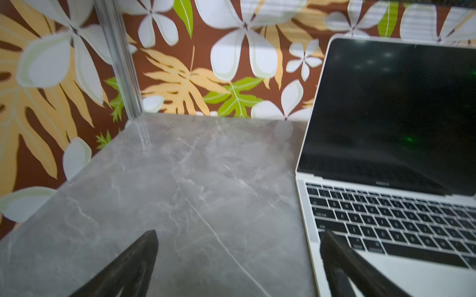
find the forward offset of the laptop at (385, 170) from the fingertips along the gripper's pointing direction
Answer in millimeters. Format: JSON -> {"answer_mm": 179}
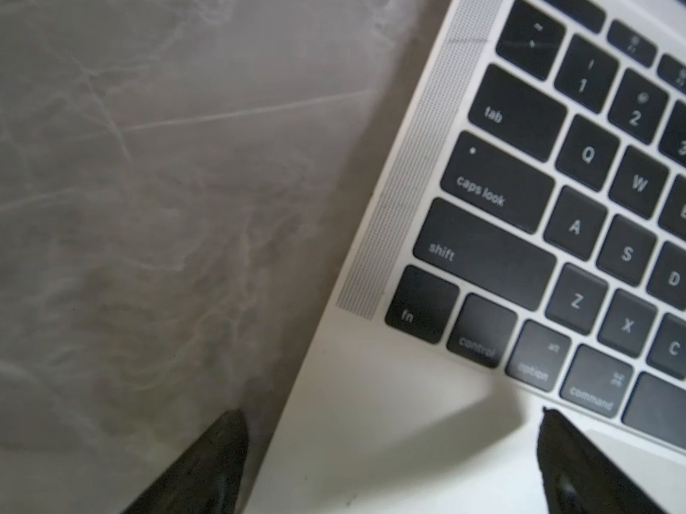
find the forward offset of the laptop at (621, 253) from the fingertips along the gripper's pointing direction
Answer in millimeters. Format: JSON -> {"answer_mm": 28}
